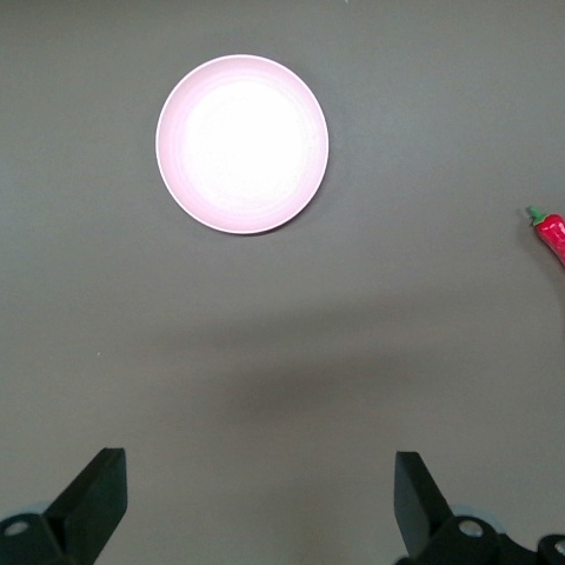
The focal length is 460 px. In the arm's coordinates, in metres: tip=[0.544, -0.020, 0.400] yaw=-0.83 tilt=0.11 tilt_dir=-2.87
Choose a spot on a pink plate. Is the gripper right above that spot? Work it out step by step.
Pink plate: pixel (241, 130)
Where the gripper would land: (298, 278)
Gap right in the image ≈ -0.062 m
Gap up in the image ≈ 0.177 m
Image right, in the arm's axes = (cos(yaw), sin(yaw)) = (cos(-0.83), sin(-0.83)) = (0.675, -0.738)
Image up, in the arm's axes = (-sin(yaw), cos(yaw)) = (0.738, 0.675)
Move = gap right × image right + gap up × image up = -0.062 × (0.675, -0.738) + 0.177 × (0.738, 0.675) = (0.089, 0.165) m
New position = tip + move = (0.544, -0.020) + (0.089, 0.165) = (0.633, 0.145) m
Length of the move = √(0.089² + 0.165²) = 0.187 m
Lined up (within 0.02 m)? 0.187 ≥ 0.02, so no
